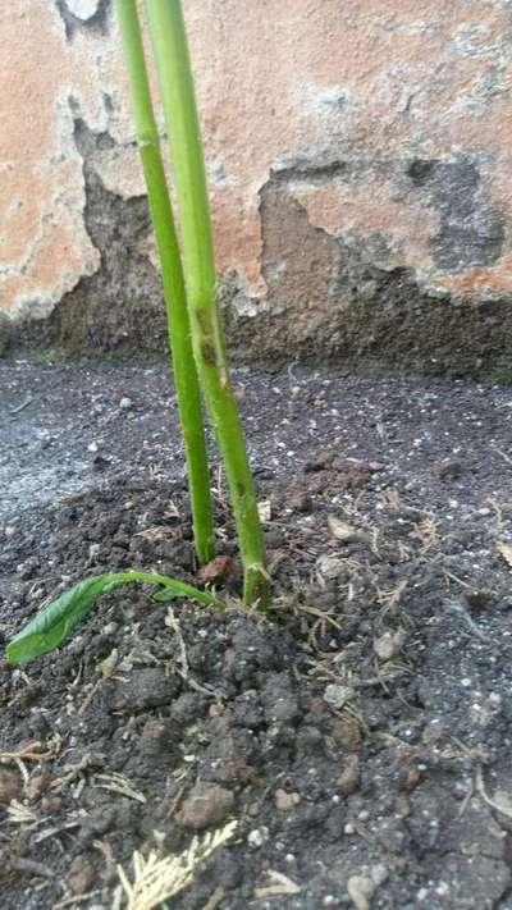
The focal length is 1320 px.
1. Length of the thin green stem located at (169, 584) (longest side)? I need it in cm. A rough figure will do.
around 4 cm
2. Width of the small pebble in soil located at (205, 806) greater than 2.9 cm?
no
